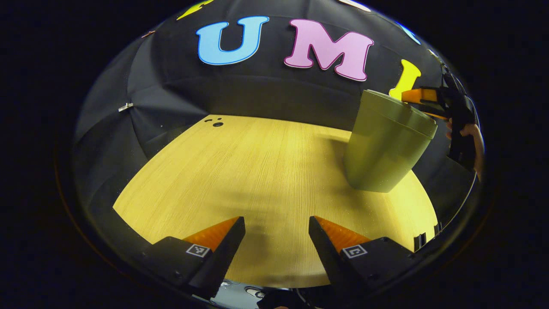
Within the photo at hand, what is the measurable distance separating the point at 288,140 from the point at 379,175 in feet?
1.162

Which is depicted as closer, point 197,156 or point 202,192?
point 202,192

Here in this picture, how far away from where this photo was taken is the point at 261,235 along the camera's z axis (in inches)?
8.90

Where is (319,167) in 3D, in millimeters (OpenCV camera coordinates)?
(142, 32, 408)

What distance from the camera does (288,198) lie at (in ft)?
1.014

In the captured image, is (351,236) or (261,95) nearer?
(351,236)

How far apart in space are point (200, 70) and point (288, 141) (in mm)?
560

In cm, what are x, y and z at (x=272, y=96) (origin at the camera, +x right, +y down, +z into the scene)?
(-0.4, -30.7, 54.6)

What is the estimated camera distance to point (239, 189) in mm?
318

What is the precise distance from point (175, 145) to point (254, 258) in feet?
1.711

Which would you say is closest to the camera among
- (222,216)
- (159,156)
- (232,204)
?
(222,216)

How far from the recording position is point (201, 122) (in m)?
0.646

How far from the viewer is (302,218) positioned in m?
0.263

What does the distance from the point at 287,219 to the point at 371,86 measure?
62.3 cm

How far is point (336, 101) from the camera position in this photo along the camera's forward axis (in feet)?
1.652

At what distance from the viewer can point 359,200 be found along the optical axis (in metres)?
0.303

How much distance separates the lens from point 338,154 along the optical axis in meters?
0.477

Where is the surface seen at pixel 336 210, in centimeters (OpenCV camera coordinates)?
(14.7, 14.0, 28.1)

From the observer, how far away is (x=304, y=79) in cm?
45.8

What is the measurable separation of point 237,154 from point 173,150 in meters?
0.263

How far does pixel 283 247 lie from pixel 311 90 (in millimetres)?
599

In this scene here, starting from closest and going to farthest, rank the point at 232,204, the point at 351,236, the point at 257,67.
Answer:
the point at 351,236 < the point at 232,204 < the point at 257,67

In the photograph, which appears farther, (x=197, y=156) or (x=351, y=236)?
(x=197, y=156)
